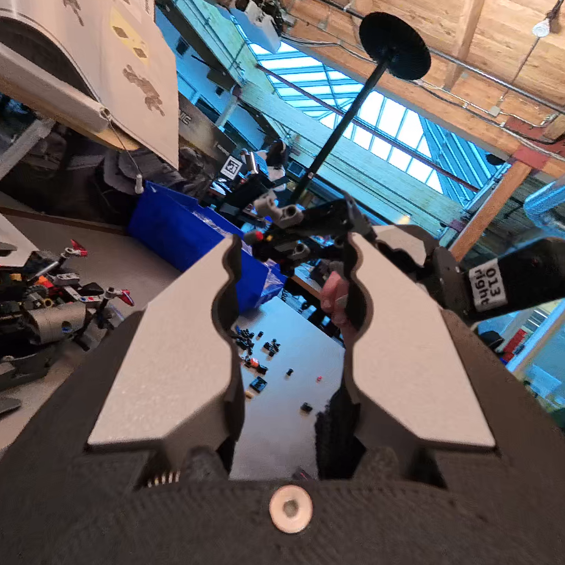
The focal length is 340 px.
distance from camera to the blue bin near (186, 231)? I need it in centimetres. 60.6 centimetres from the camera.
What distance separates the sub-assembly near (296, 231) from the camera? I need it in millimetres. I'd say 184 millimetres.
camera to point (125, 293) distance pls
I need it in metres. Roughly 0.325 metres from the viewpoint.
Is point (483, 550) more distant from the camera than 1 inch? yes
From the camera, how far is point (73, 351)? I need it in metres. Maybe 0.298 metres.
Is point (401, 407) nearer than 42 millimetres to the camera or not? no
